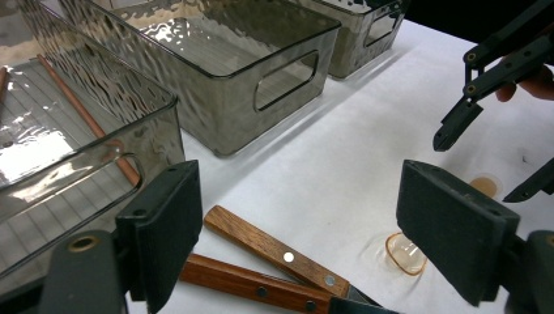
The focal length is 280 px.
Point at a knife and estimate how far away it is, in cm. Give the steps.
Location: (235, 229)
Edges: (287, 272), (298, 253)
Size in pixels = sqrt((298 - 287)^2 + (272 - 253)^2) = 22 px
Physical size: about 1.3 cm
Depth = focal length * physical size / size in pixels = 280 * 1.3 / 22 = 16.5 cm
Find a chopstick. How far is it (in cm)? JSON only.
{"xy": [130, 173], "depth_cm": 20.6}
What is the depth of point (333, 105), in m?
0.302
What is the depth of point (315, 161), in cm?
24.2
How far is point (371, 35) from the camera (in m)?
0.331
